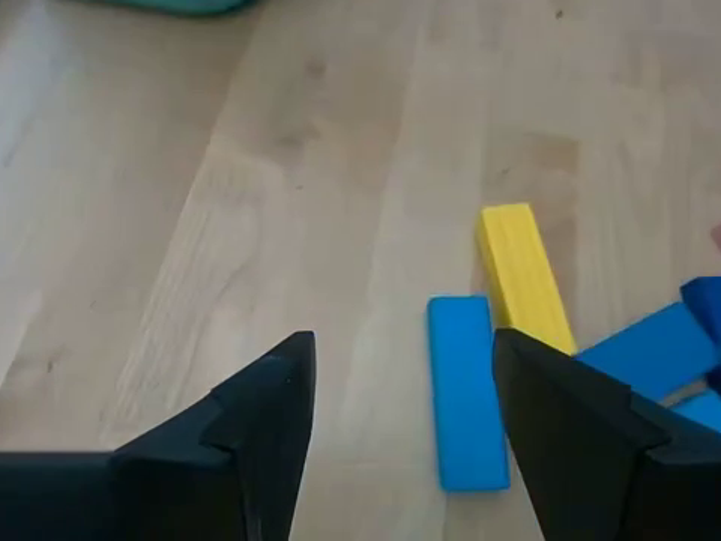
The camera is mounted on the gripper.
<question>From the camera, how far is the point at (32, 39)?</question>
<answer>approximately 275 millimetres</answer>
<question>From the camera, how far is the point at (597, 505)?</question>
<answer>approximately 69 millimetres</answer>
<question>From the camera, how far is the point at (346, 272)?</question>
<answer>approximately 223 millimetres</answer>
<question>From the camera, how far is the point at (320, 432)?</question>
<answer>approximately 195 millimetres</answer>
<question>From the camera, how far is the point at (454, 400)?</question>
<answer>approximately 187 millimetres</answer>
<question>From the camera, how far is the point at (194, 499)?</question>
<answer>approximately 45 millimetres</answer>
